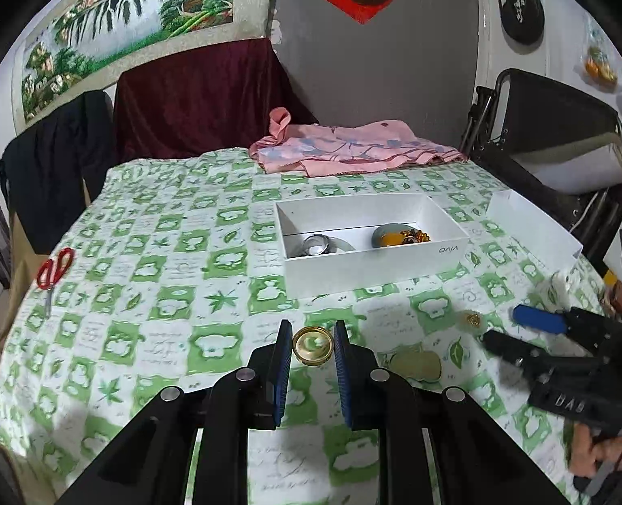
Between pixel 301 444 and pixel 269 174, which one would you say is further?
pixel 269 174

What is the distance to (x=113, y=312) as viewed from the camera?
0.183 m

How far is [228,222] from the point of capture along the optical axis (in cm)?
30.3

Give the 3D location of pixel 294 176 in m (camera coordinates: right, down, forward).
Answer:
(-0.028, -0.129, 0.407)

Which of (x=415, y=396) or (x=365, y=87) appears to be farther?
(x=365, y=87)

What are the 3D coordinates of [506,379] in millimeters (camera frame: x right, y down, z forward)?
(161, 102, 137)

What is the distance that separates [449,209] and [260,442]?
38.4 centimetres

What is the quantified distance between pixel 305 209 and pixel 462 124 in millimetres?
918

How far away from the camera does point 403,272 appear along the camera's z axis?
221 millimetres

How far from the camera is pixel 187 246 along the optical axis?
264 millimetres

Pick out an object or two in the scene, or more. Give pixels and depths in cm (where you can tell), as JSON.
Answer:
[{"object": "black chair", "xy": [555, 124]}, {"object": "white jewelry box", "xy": [373, 269], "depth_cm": 20.8}, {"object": "silver bangle", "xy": [318, 243]}, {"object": "gold ring", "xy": [312, 344]}, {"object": "orange-and-green pendant", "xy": [393, 237], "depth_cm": 26.4}]

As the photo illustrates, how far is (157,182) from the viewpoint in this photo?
1.396 feet

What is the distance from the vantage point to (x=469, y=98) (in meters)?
0.696

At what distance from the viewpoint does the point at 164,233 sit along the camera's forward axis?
28.6cm

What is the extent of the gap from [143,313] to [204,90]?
521 millimetres

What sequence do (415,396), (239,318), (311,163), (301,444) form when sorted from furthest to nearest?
(311,163) > (239,318) > (301,444) > (415,396)

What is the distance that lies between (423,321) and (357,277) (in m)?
0.069

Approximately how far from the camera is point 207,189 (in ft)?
1.252
